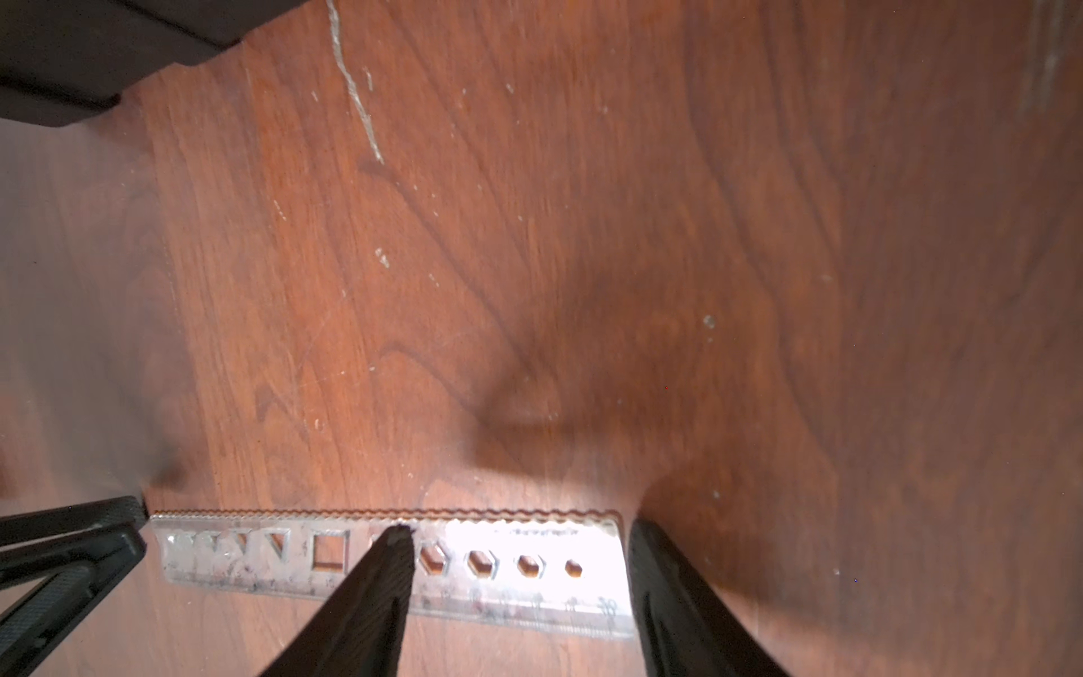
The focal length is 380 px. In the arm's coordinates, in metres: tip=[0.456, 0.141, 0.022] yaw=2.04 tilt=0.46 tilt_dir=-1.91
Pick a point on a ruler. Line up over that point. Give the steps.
Ruler: at (524, 570)
Going straight down, the gripper lands at: (542, 524)
Error right in the picture ~ -0.005 m
Error up in the picture ~ -0.014 m
Picture right, in the arm's axes = (cos(yaw), sin(yaw)) = (cos(2.04), sin(2.04)) = (-0.452, 0.892)
Picture up, in the arm's axes = (-sin(yaw), cos(yaw)) = (-0.892, -0.452)
Move = error right * picture right + error up * picture up = -0.005 * (-0.452, 0.892) + (-0.014) * (-0.892, -0.452) = (0.015, 0.002) m
New position = tip + move = (0.456, 0.141) + (0.015, 0.002) = (0.471, 0.143) m
Length of the move = sqrt(0.015**2 + 0.002**2) = 0.015 m
Lined up already (within 0.02 m)? 0.015 < 0.02, so yes
